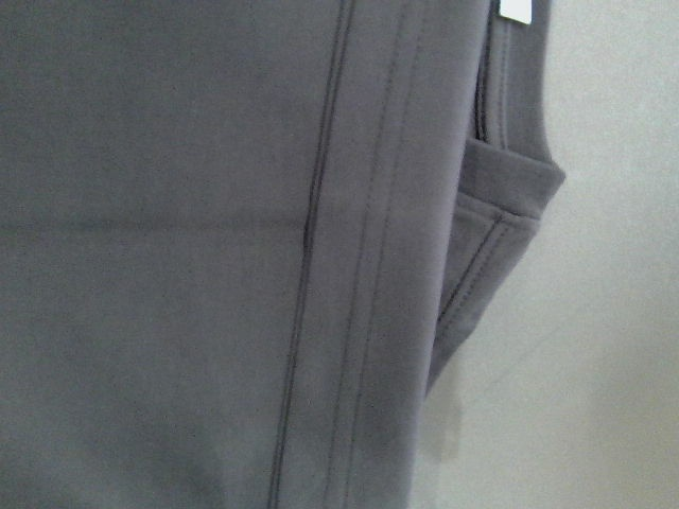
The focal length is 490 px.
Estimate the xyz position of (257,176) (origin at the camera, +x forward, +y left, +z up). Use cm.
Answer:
(14.2, 2.4, 2.2)

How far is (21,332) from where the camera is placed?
0.436ft

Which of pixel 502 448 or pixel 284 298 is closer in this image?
pixel 284 298

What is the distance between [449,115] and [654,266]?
3.92 inches

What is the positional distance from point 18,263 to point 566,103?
17.2cm

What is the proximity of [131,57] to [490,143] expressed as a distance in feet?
0.354

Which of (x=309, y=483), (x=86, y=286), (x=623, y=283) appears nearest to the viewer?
(x=86, y=286)

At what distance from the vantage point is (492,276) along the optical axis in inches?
6.31

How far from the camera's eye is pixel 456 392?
16.6cm

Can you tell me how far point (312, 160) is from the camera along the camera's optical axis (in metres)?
0.145

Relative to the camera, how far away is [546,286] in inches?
6.66

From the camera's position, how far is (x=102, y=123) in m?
0.131

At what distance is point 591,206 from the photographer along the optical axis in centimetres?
16.9

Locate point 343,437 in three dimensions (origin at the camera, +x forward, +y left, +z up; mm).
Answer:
(155, -1, -58)

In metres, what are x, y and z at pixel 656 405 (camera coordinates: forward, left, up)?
(0.187, -0.121, -0.058)

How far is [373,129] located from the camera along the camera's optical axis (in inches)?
5.69

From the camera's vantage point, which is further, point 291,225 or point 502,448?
point 502,448

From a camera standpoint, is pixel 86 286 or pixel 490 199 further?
pixel 490 199

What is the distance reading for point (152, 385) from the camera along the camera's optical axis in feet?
0.466

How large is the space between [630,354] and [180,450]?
160 mm

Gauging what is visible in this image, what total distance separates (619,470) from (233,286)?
0.162 meters

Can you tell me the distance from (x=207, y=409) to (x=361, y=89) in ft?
0.344

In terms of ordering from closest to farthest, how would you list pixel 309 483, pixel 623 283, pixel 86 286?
pixel 86 286 → pixel 309 483 → pixel 623 283
